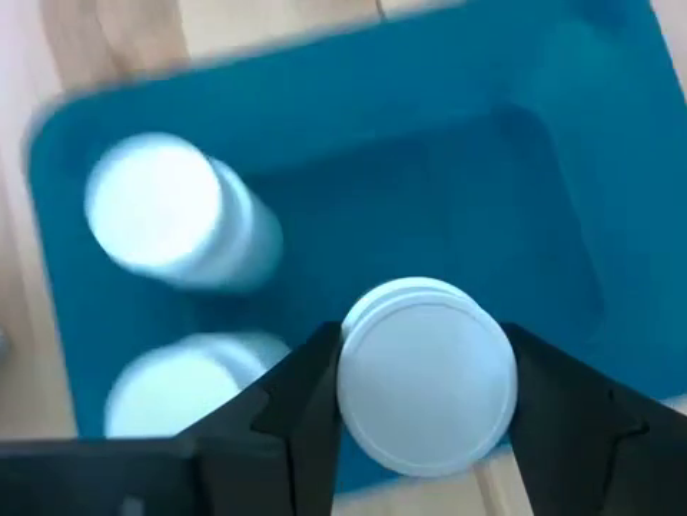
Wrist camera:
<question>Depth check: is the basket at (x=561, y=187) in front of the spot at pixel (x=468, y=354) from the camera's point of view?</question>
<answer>No.</answer>
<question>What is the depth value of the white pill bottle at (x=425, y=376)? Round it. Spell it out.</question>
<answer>Nine centimetres.</answer>
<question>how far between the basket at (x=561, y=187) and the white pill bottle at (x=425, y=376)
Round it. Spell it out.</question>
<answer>Fourteen centimetres.</answer>
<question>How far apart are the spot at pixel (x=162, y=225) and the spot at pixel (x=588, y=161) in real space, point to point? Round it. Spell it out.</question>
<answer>Sixteen centimetres.</answer>
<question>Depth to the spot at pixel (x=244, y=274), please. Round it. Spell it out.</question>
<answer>Seventeen centimetres.</answer>
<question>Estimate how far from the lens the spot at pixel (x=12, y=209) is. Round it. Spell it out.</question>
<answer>Twenty-two centimetres.</answer>
